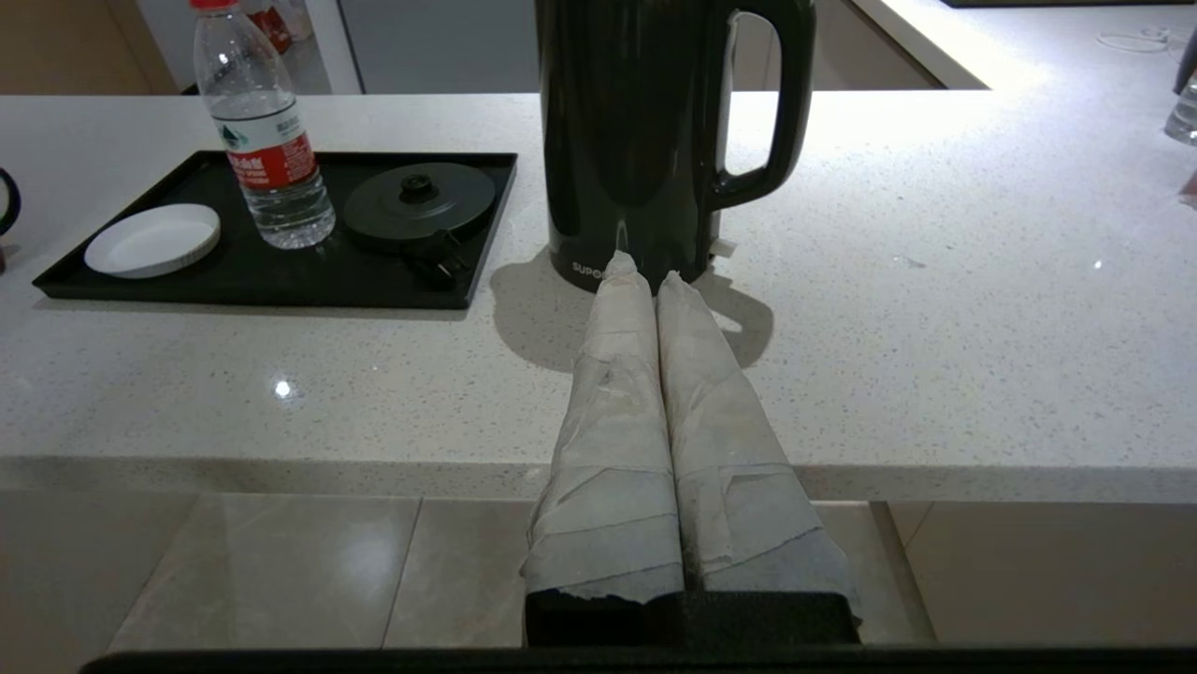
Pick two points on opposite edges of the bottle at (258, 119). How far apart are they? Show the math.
Actual size ≈ 6.0 cm
Edge pixels: (221, 135), (296, 104)
Size in the image = √((296 − 221)² + (135 − 104)²) = 81 px
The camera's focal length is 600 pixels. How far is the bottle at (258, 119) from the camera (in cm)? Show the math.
Distance = focal length × actual size / size in the image = 600 × 6.0 / 81 = 44.4 cm
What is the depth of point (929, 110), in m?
0.719
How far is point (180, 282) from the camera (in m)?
0.485
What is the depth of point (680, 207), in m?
0.422
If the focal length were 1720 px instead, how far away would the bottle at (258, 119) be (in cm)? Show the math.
Distance = focal length × actual size / size in the image = 1720 × 6.0 / 81 = 127.4 cm
